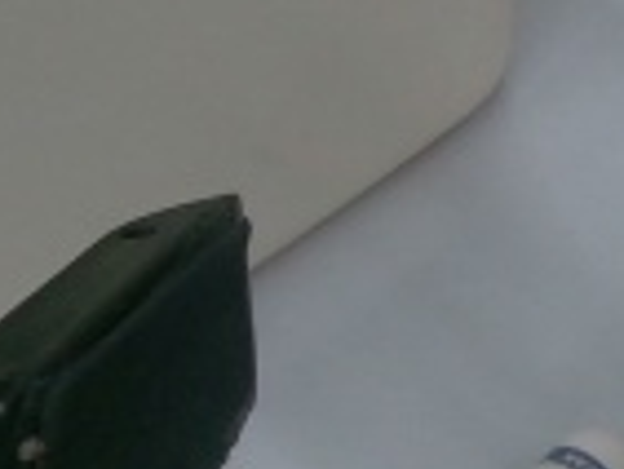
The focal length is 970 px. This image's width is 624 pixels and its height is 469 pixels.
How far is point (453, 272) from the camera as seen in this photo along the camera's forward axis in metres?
0.280

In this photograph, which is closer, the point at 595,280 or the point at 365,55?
the point at 365,55

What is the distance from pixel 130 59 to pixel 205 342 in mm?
125

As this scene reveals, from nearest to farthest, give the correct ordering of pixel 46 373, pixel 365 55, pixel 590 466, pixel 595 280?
pixel 46 373 → pixel 590 466 → pixel 365 55 → pixel 595 280

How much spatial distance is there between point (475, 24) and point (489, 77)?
2.9 cm

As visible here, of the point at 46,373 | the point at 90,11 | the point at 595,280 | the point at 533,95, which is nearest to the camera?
the point at 46,373

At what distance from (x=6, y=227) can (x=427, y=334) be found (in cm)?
11.1

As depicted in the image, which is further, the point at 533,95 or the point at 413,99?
the point at 533,95

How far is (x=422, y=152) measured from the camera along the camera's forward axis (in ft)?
1.004

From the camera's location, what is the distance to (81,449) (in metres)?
0.070

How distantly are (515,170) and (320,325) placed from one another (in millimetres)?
77

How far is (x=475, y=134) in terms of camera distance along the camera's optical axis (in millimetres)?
307

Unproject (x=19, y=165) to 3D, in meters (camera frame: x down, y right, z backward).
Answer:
(-0.013, -0.054, -0.203)

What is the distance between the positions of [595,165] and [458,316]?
68 mm

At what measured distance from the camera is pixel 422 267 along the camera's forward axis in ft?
0.926

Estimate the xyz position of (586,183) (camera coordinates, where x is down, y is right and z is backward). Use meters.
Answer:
(-0.016, 0.085, -0.289)

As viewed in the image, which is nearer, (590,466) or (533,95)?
(590,466)

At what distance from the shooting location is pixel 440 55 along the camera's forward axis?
265 millimetres

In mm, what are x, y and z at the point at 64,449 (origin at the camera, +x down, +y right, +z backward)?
(14, -15, -69)

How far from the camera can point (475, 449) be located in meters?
0.249

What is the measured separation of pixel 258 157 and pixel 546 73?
0.122 meters

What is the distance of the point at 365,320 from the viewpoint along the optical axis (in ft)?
0.905

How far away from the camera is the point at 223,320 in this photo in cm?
8.8
